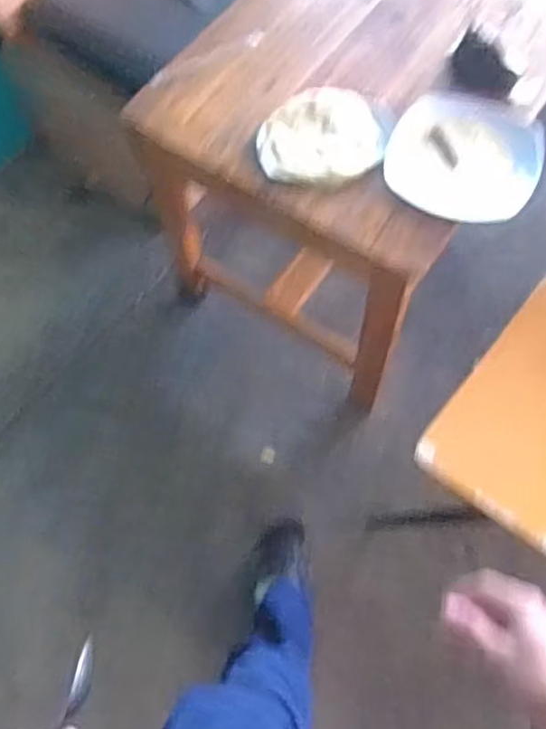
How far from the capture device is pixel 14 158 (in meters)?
1.873

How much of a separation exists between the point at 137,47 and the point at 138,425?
89.7cm

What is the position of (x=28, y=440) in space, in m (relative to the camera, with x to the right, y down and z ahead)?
(-0.555, 0.171, 1.578)

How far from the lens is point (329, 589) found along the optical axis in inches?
56.21

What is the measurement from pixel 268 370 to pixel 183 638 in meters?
0.591

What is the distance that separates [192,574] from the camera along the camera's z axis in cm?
137.2

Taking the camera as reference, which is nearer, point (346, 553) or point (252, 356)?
point (346, 553)

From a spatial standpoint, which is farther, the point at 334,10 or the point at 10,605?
the point at 10,605

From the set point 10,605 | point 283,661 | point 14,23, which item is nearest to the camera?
point 283,661

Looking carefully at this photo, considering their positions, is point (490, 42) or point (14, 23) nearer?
point (490, 42)

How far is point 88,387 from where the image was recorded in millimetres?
1624

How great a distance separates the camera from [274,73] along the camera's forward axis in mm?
1204

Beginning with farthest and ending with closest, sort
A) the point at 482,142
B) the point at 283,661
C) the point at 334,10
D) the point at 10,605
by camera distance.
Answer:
the point at 10,605
the point at 334,10
the point at 482,142
the point at 283,661

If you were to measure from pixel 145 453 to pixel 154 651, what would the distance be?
0.406m

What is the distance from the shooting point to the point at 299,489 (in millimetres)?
1491

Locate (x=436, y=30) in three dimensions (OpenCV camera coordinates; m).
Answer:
(0.301, -0.617, 1.231)

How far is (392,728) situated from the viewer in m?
1.304

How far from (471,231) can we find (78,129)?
1053 millimetres

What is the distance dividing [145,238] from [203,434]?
54.6cm

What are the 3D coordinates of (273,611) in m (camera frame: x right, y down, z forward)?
(0.001, 0.415, 1.166)

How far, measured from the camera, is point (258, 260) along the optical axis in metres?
1.703

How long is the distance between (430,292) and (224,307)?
1.680ft

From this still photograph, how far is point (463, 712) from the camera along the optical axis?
1.303m
